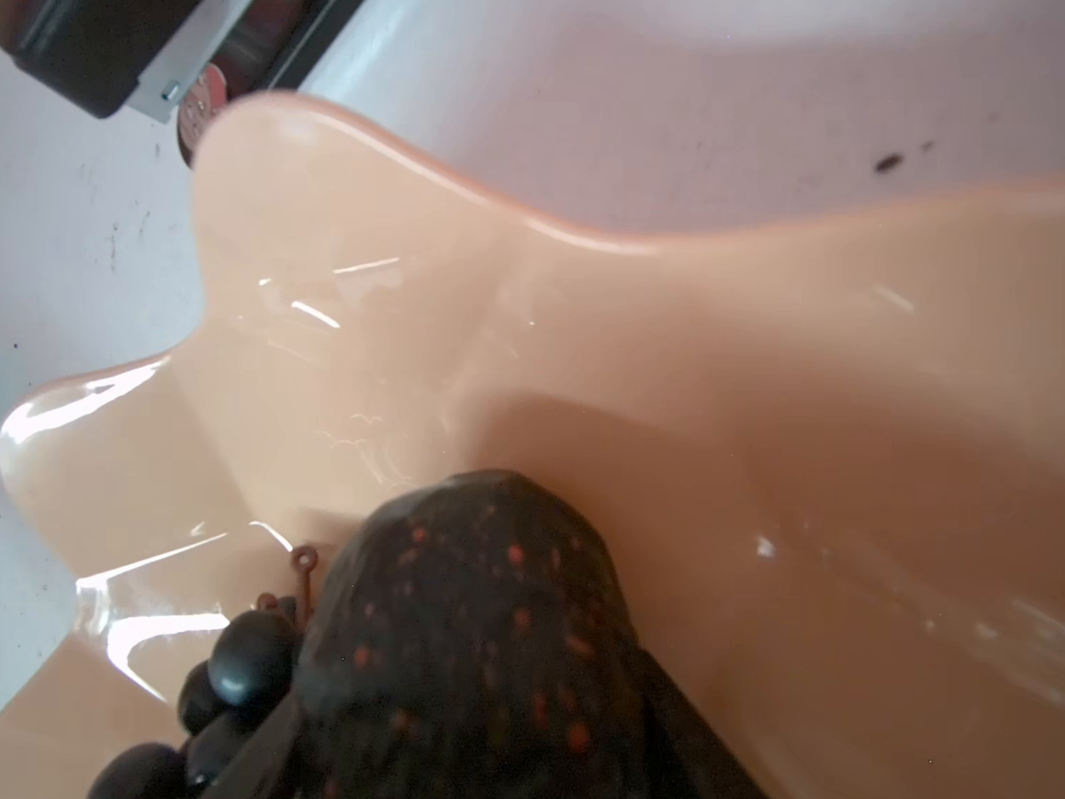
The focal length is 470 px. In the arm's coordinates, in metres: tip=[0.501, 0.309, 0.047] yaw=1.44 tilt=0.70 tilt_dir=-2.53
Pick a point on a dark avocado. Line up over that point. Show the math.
Dark avocado: at (477, 609)
Going straight down, the gripper lands at: (533, 626)
Gap right in the picture ≈ 0.014 m (measured parallel to the ground, though from here the point appears left of the landing spot)
Gap up in the picture ≈ 0.024 m
Picture right, in the arm's axes = (cos(yaw), sin(yaw)) = (cos(1.44), sin(1.44)) = (0.130, 0.991)
Picture up, in the arm's axes = (-sin(yaw), cos(yaw)) = (-0.991, 0.130)
Move = gap right · picture right + gap up · picture up = 0.014 · (0.130, 0.991) + 0.024 · (-0.991, 0.130) = (-0.022, 0.017) m
New position = tip + move = (0.501, 0.309) + (-0.022, 0.017) = (0.479, 0.326) m
Length of the move = √((-0.022)² + 0.017²) = 0.028 m
Lined up before the move (within 0.02 m)? 0.028 ≥ 0.02, so no
